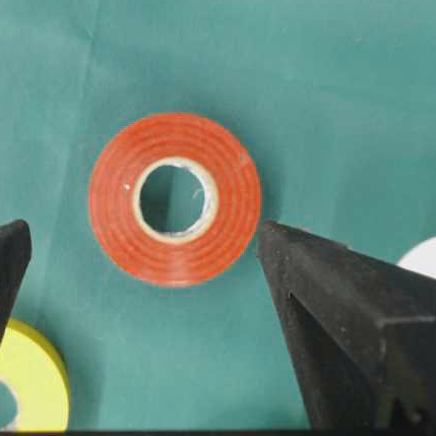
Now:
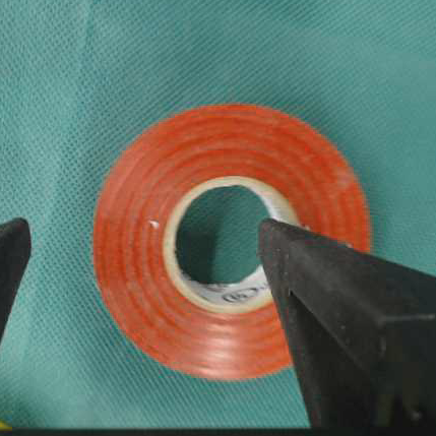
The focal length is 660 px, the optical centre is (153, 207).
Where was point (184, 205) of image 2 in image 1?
[145, 175]
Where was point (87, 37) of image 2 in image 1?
[86, 75]
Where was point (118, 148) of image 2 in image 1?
[105, 144]
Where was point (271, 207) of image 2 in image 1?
[199, 176]
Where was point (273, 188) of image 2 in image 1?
[201, 164]
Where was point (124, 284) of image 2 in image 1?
[108, 225]
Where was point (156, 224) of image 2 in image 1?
[128, 186]
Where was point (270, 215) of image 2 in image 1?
[203, 187]
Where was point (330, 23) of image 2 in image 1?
[238, 67]
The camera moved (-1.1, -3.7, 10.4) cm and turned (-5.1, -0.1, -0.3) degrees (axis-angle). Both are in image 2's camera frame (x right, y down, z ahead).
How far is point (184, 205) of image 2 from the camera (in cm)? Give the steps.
Match in image 1: (145, 175)
Lens distortion: small
Corrected for the turn = (145, 175) rotated by (5.1, 0.1, 0.3) degrees = (146, 116)
Disparity in y = 116 - 205 = -89 px
Pixels from centre = 116 - 207 = -91 px
Depth = (focal length × move down - pixels from centre × move ahead) / disparity = (660 × (-3.7) - (-91) × 10.4) / (-89) = (-2442 - (-946.4)) / (-89) = -1495.6 / (-89) = 16.8 cm
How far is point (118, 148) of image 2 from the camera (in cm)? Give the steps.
Match in image 1: (105, 144)
Lens distortion: small
Corrected for the turn = (105, 144) rotated by (5.1, 0.1, 0.3) degrees = (106, 84)
Disparity in y = 84 - 148 = -64 px
Pixels from centre = 84 - 207 = -123 px
Depth = (focal length × move down - pixels from centre × move ahead) / disparity = (660 × (-3.7) - (-123) × 10.4) / (-64) = (-2442 - (-1279.2)) / (-64) = -1162.8 / (-64) = 18.2 cm
